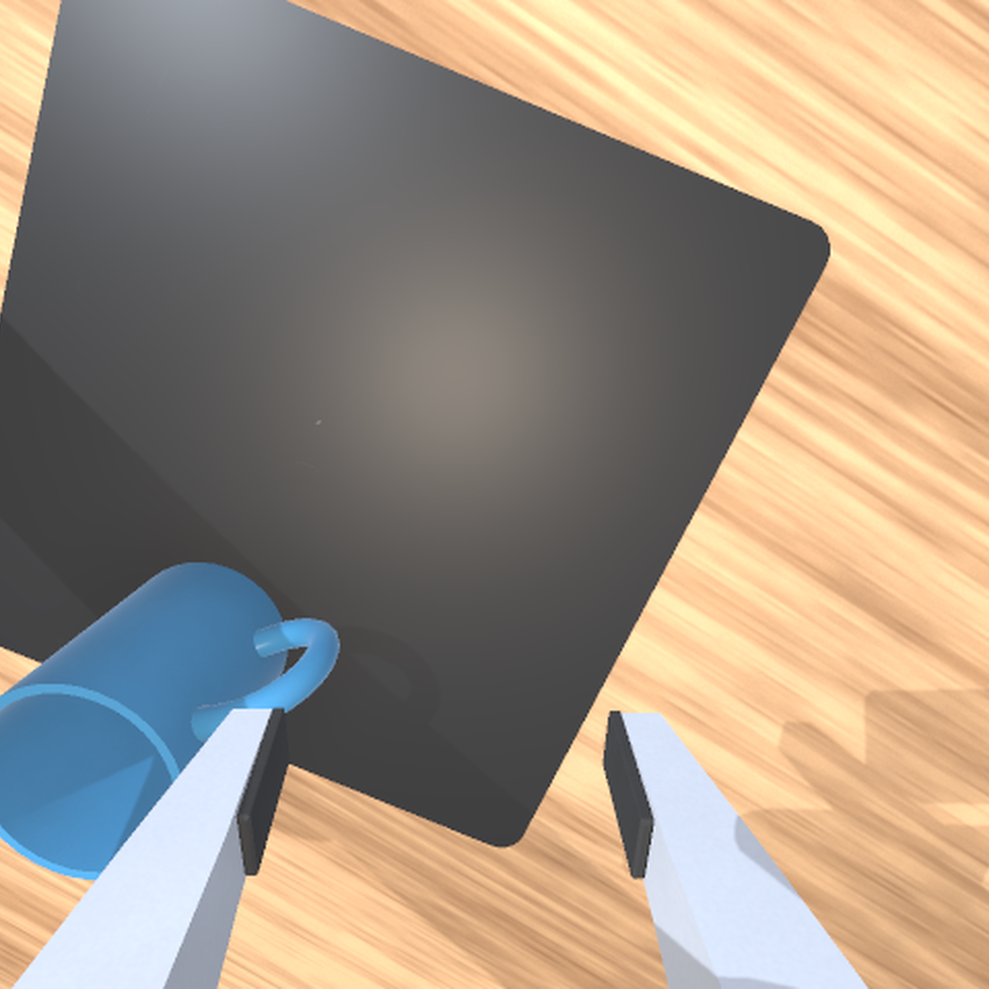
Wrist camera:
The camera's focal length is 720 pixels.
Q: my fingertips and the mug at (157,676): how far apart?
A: 12.3 cm
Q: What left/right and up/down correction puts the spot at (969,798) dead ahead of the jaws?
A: Right by 19.9 cm / down by 13.2 cm
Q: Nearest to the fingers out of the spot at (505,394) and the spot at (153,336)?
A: The spot at (505,394)
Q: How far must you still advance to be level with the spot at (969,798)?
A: 11.1 cm
